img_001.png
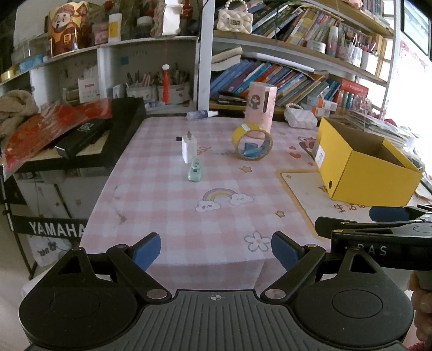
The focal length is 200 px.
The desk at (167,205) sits 13.2 in from the camera.
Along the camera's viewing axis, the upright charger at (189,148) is 16.7 in out.
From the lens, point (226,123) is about 26.8 in away.
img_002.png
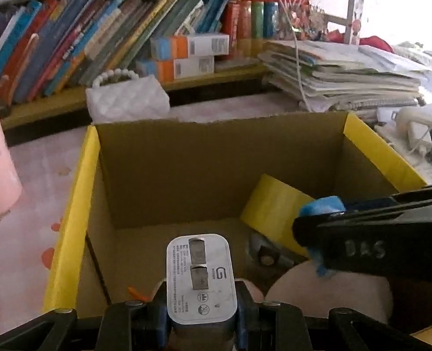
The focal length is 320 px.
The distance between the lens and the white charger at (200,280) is 4.6 in.
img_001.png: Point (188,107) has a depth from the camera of 31.4 in.
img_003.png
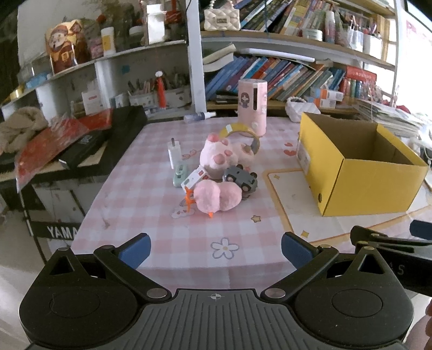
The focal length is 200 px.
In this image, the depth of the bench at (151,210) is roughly 13.8 in.
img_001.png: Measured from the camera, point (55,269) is 2.4 in away.
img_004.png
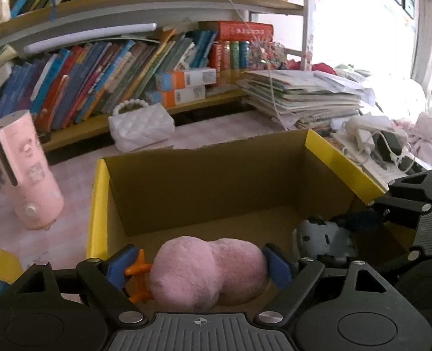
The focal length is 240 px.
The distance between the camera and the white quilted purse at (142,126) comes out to 17.6 in.
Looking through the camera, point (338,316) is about 2.1 in away.
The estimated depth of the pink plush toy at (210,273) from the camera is 4.4 in.
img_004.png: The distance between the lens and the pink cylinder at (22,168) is 9.1 in.
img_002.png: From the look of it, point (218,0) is 24.4 in from the camera.
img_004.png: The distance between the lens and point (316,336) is 1.8 in.
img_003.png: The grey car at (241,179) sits 13.5 in from the camera.
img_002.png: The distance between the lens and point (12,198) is 13.4 in.
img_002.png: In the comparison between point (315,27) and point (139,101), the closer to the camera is point (139,101).
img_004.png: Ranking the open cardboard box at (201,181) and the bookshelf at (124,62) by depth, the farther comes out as the bookshelf.
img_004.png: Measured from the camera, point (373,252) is 7.0 in away.
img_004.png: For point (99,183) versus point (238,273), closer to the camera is point (238,273).
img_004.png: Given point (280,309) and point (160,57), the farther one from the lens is point (160,57).
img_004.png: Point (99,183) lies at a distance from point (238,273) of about 5.5 in.
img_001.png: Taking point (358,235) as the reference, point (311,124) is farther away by 24.2 in.
